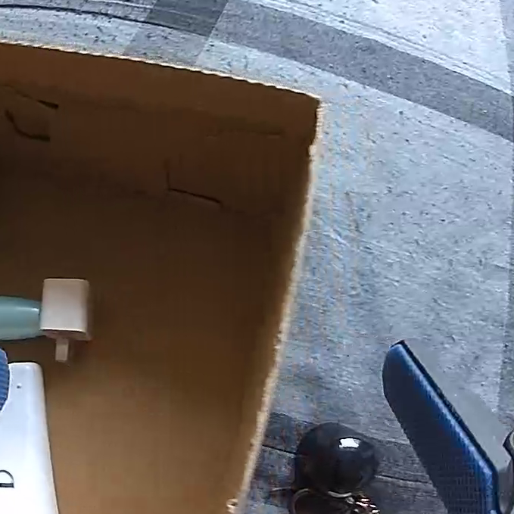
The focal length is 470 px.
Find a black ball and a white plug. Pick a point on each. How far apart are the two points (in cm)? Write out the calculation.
Black ball: at (335, 459), depth ≈ 20.3 cm
White plug: at (66, 298), depth ≈ 24.1 cm
Difference in the image plane ≈ 15.9 cm
Depth difference = 24.1 - 20.3 = 3.8 cm
Distance = √(difference in the image plane² + depth difference²) = √(15.9² + 3.8²) = 16.3 cm
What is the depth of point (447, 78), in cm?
34.8
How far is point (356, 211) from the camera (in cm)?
29.6
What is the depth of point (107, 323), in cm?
26.1
